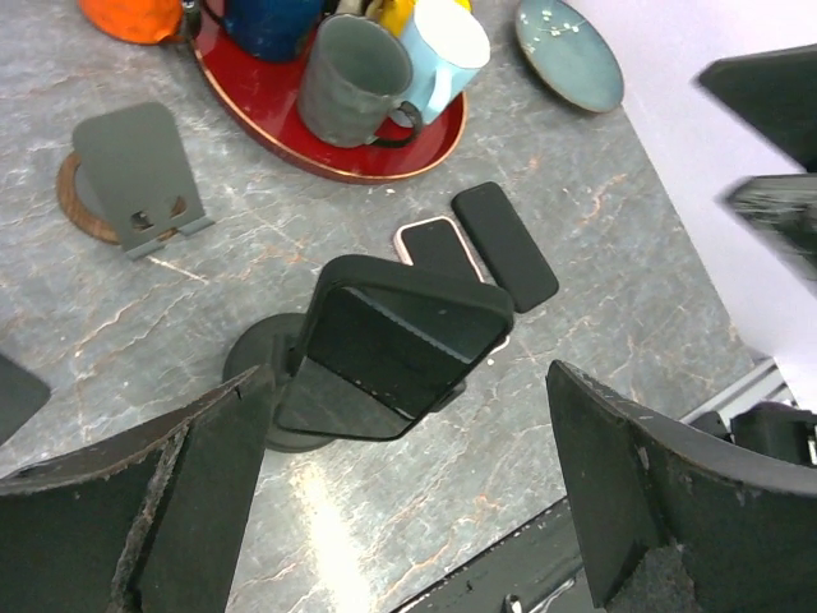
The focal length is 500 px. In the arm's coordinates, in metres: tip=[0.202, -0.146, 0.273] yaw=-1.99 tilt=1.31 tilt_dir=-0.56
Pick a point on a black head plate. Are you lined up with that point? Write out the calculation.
Black head plate: at (396, 344)
Where the gripper would land if it went straight down: (291, 435)
Error right in the picture ≈ 0.013 m
Error up in the picture ≈ 0.022 m
Picture right, in the arm's axes = (cos(yaw), sin(yaw)) = (cos(-1.99), sin(-1.99)) = (-0.407, -0.913)
Picture up, in the arm's axes = (-sin(yaw), cos(yaw)) = (0.913, -0.407)
Move = error right × picture right + error up × picture up = 0.013 × (-0.407, -0.913) + 0.022 × (0.913, -0.407) = (0.015, -0.021) m
Goal = tip + move = (0.202, -0.146) + (0.015, -0.021) = (0.217, -0.167) m
Length of the move = √(0.015² + (-0.021)²) = 0.026 m
Lined up (within 0.02 m)? 0.026 ≥ 0.02, so no
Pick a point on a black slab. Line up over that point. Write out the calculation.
Black slab: at (503, 243)
Where the gripper would land if it went straight down: (291, 435)
Error right in the picture ≈ 0.243 m
Error up in the picture ≈ 0.240 m
Picture right, in the arm's axes = (cos(yaw), sin(yaw)) = (cos(-1.99), sin(-1.99)) = (-0.407, -0.913)
Picture up, in the arm's axes = (-sin(yaw), cos(yaw)) = (0.913, -0.407)
Move = error right × picture right + error up × picture up = 0.243 × (-0.407, -0.913) + 0.240 × (0.913, -0.407) = (0.120, -0.320) m
Goal = tip + move = (0.202, -0.146) + (0.120, -0.320) = (0.322, -0.466) m
Length of the move = √(0.120² + (-0.320)²) = 0.342 m
Lined up before moving (within 0.02 m)? 0.342 ≥ 0.02, so no
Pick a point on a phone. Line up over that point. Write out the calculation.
Phone: at (432, 243)
Where the gripper would land if it went straight down: (291, 435)
Error right in the picture ≈ 0.152 m
Error up in the picture ≈ 0.216 m
Picture right, in the arm's axes = (cos(yaw), sin(yaw)) = (cos(-1.99), sin(-1.99)) = (-0.407, -0.913)
Picture up, in the arm's axes = (-sin(yaw), cos(yaw)) = (0.913, -0.407)
Move = error right × picture right + error up × picture up = 0.152 × (-0.407, -0.913) + 0.216 × (0.913, -0.407) = (0.135, -0.227) m
Goal = tip + move = (0.202, -0.146) + (0.135, -0.227) = (0.337, -0.373) m
Length of the move = √(0.135² + (-0.227)²) = 0.264 m
Lined up before moving (within 0.02 m)? 0.264 ≥ 0.02, so no
